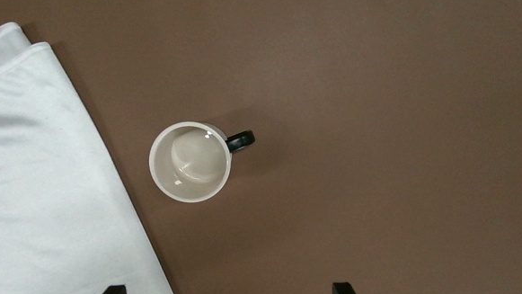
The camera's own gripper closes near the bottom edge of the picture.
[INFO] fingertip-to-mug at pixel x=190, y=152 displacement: left: 7 cm, then up: 4 cm, then forward: 33 cm
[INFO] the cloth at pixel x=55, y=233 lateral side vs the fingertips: left
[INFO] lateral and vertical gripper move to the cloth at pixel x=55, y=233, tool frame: left: 28 cm, then down: 8 cm
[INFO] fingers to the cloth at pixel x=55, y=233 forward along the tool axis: 34 cm
